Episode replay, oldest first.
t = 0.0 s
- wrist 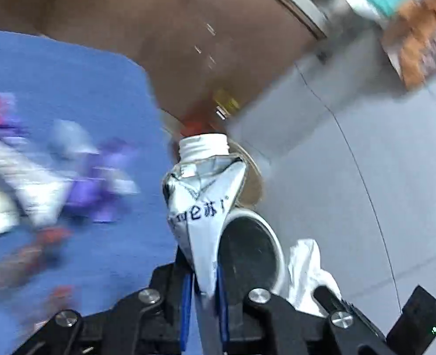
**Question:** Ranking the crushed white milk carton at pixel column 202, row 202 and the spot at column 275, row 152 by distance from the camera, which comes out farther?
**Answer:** the spot at column 275, row 152

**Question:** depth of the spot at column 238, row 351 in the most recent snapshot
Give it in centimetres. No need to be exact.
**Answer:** 7 cm

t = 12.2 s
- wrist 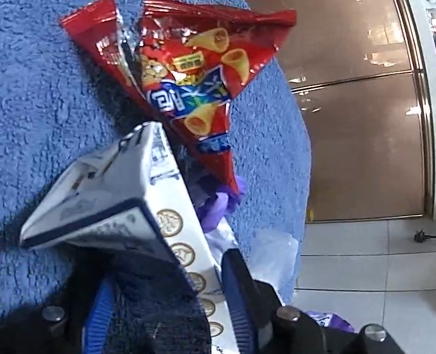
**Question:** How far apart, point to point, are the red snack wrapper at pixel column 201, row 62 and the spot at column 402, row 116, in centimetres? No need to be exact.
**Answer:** 85 cm

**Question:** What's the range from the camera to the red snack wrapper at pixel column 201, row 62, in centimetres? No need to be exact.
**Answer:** 12 cm

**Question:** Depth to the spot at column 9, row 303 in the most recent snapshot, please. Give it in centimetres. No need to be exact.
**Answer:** 8 cm

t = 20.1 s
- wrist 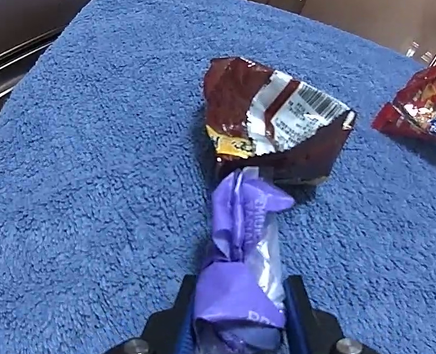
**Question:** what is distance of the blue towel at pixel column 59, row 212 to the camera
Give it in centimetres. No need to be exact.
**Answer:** 13 cm

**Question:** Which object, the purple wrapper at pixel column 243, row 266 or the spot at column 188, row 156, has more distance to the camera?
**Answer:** the spot at column 188, row 156

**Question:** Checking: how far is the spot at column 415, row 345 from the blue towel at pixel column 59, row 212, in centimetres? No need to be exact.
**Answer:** 18 cm

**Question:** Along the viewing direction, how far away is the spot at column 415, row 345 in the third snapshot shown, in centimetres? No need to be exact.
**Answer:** 13 cm

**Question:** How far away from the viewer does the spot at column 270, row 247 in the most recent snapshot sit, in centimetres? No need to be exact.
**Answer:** 12 cm

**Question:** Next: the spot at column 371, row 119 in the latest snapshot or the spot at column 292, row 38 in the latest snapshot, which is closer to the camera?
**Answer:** the spot at column 371, row 119 in the latest snapshot

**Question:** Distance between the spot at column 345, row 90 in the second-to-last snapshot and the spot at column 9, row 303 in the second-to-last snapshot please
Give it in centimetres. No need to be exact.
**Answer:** 90 cm

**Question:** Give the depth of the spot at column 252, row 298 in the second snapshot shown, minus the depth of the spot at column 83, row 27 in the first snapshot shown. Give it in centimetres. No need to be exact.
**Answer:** -75 cm

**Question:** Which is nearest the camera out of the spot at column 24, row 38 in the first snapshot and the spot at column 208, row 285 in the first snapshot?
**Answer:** the spot at column 208, row 285 in the first snapshot

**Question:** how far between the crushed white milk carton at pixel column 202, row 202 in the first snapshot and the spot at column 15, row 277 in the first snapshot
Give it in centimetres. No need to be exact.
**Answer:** 19 cm

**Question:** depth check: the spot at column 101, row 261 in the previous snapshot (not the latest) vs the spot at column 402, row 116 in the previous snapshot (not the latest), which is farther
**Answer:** the spot at column 402, row 116 in the previous snapshot (not the latest)

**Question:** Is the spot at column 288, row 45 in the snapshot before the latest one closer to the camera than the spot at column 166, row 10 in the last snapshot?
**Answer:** no

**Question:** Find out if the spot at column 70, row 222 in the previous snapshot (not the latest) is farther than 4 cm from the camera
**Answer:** yes

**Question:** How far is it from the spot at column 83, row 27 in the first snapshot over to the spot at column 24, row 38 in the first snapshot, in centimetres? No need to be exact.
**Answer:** 67 cm

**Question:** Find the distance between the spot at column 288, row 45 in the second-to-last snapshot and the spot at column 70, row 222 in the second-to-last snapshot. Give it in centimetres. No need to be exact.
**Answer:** 88 cm

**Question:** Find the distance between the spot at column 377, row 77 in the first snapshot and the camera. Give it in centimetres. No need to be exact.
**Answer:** 72 cm

